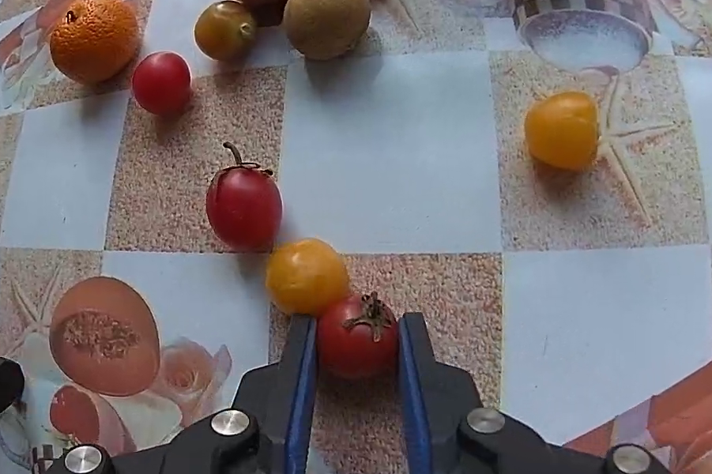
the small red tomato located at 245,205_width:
2.1 cm.
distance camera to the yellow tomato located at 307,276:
12.2 cm.
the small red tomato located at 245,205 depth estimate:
12.8 cm.
